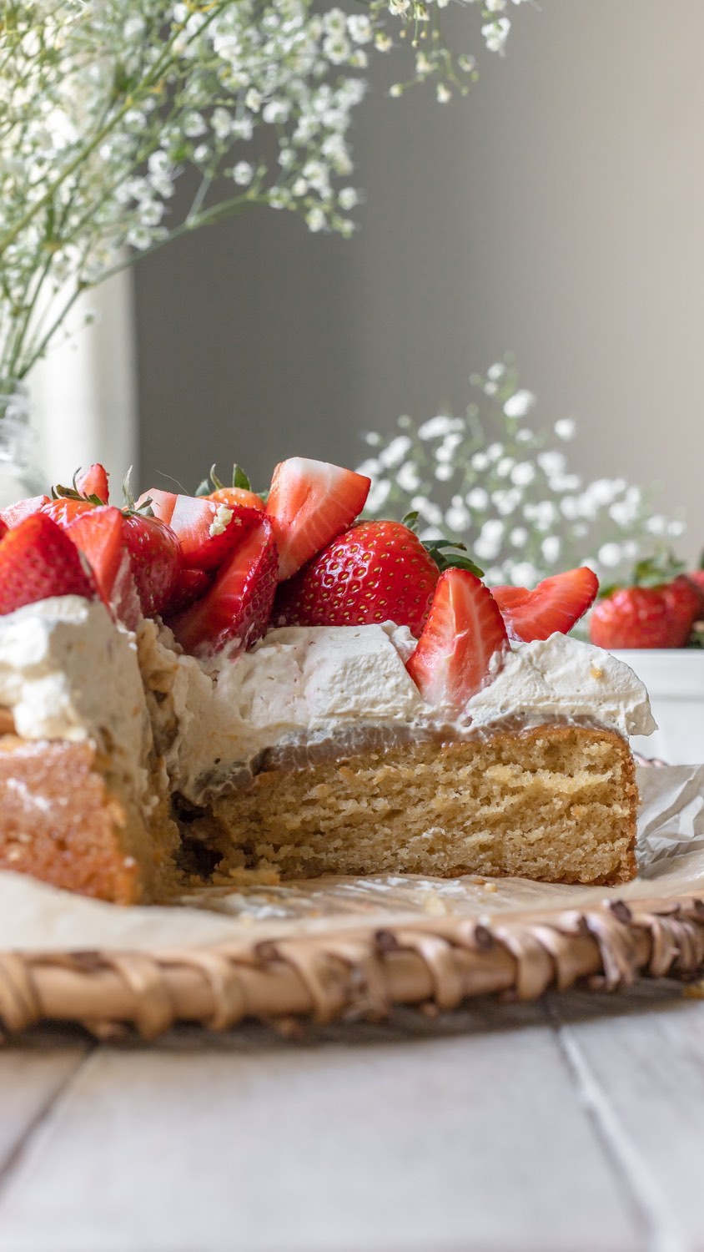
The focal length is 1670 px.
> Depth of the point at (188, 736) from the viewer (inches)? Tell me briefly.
Roughly 12.1 inches from the viewpoint.
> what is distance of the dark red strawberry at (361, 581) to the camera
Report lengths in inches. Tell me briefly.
Approximately 12.7 inches.
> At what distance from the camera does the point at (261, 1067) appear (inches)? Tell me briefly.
9.0 inches or so.
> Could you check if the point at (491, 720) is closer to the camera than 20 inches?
yep
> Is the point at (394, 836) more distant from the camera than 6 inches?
yep
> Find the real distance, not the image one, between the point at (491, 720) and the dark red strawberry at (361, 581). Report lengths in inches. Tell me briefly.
Just about 1.5 inches.
